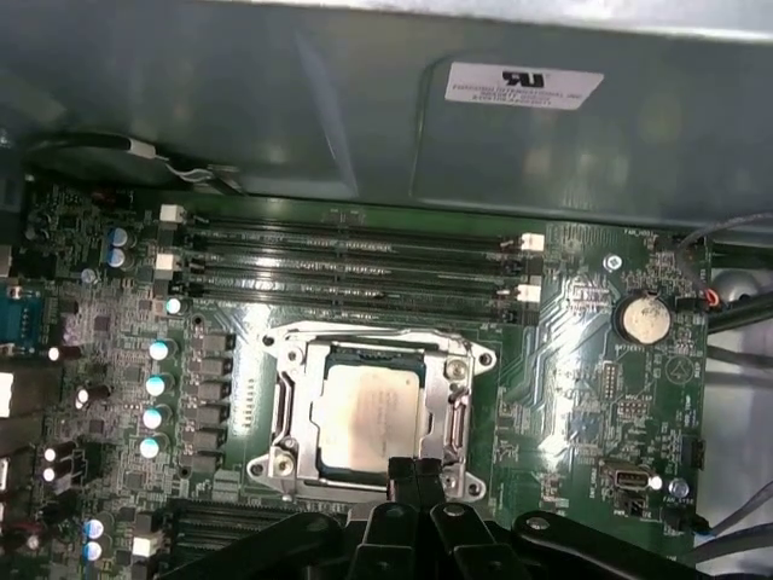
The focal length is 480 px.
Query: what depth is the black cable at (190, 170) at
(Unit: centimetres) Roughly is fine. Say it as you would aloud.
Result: Nineteen centimetres
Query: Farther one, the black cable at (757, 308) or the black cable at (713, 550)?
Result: The black cable at (757, 308)
